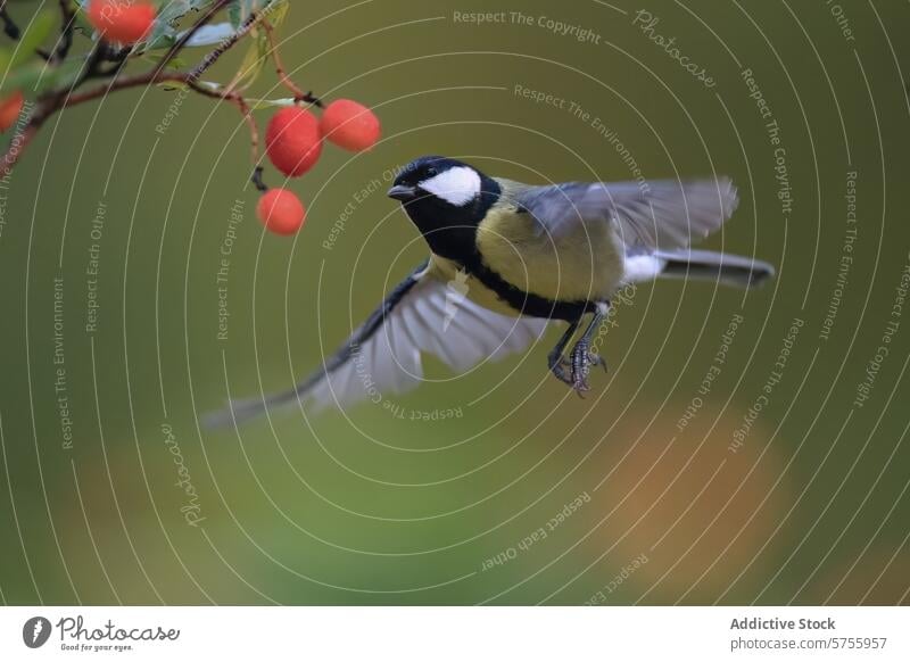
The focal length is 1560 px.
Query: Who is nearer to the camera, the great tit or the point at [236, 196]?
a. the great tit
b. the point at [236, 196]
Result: a
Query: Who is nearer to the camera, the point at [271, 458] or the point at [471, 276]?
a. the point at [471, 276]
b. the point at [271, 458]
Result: a
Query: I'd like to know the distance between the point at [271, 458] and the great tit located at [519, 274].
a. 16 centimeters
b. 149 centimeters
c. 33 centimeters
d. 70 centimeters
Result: a
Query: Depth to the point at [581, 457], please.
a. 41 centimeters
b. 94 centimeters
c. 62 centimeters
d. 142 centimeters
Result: c
